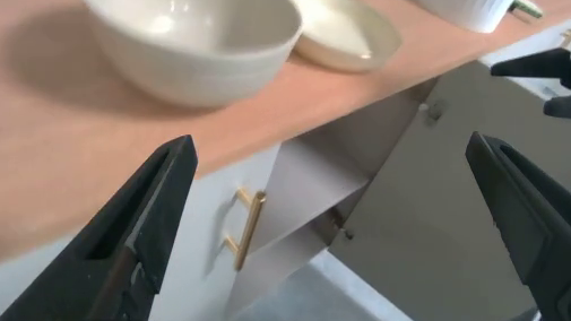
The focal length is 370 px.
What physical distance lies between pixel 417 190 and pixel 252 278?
442 millimetres

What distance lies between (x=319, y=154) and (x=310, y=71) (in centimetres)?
48.0

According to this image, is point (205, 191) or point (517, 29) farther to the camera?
point (517, 29)

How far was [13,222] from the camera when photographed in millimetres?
180

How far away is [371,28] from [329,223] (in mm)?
599

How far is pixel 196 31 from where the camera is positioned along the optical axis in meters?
0.325

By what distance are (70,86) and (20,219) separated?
114mm

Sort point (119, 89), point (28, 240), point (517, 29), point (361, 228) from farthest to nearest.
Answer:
point (361, 228), point (517, 29), point (119, 89), point (28, 240)

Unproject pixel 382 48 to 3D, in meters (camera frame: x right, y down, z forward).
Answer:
(0.113, -0.131, 0.421)

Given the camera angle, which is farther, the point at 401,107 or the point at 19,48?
the point at 401,107

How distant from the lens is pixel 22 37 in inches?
11.40

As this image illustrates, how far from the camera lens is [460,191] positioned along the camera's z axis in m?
0.660

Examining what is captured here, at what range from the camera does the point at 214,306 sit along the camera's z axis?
0.571 metres

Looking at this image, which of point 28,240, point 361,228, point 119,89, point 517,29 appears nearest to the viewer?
point 28,240

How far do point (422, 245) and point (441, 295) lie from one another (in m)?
0.139

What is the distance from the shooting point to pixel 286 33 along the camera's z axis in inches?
11.35

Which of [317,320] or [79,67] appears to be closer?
[79,67]

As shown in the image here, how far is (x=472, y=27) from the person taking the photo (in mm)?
581

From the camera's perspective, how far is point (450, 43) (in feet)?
1.707

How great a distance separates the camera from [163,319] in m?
0.455

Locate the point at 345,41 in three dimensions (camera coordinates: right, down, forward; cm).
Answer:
(7.2, -14.3, 43.7)

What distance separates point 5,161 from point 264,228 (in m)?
0.492

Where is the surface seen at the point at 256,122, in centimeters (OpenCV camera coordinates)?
(-2.2, -2.9, 28.1)
